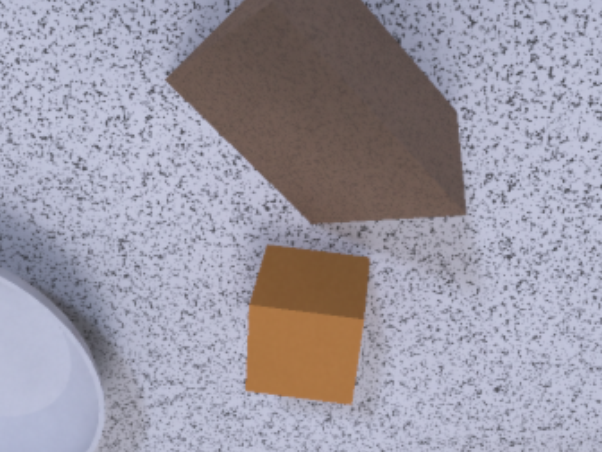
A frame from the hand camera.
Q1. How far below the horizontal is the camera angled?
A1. 59 degrees

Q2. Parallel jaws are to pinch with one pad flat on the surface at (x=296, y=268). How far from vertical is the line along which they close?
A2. 90 degrees

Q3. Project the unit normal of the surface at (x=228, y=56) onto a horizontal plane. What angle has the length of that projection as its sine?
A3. 46 degrees

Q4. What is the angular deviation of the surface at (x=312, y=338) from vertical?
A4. 90 degrees

